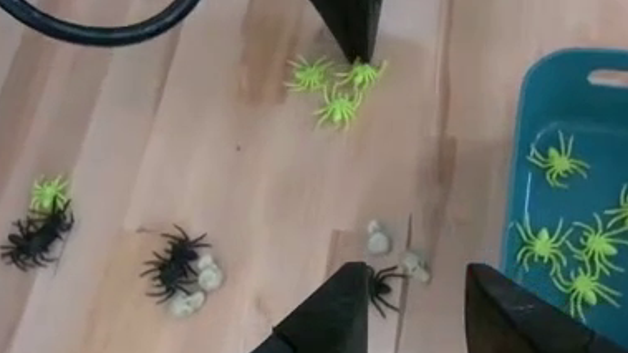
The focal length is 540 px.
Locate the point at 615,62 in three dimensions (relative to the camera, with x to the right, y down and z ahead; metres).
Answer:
(0.150, -0.057, 0.255)

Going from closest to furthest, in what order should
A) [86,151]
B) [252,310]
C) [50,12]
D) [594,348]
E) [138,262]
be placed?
[594,348] < [252,310] < [138,262] < [86,151] < [50,12]

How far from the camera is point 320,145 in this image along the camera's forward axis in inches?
13.19

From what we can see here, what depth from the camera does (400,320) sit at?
28.2 centimetres

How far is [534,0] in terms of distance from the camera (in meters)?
0.342

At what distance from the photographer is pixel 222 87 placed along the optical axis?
36.8 centimetres

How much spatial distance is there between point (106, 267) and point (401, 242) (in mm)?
176

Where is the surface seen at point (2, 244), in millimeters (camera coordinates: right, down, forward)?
(-192, 43, 356)

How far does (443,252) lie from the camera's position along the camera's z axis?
291 millimetres

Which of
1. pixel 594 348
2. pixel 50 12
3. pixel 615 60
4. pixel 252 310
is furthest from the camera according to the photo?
pixel 50 12

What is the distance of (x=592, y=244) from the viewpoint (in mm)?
267

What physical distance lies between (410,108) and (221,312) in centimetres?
16.4

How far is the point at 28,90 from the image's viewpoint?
40.4cm

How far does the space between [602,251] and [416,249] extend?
98 millimetres

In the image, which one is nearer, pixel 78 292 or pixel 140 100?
pixel 78 292

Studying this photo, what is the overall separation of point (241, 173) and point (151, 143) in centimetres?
6.7

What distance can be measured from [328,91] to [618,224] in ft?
0.618

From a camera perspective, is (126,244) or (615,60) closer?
(615,60)

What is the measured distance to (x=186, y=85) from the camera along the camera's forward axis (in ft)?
1.232

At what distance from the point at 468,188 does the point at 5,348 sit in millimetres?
282

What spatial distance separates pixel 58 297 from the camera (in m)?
0.333

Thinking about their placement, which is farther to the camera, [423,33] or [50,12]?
[50,12]

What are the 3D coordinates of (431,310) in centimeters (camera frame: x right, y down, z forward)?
(6.3, 7.2, 28.0)
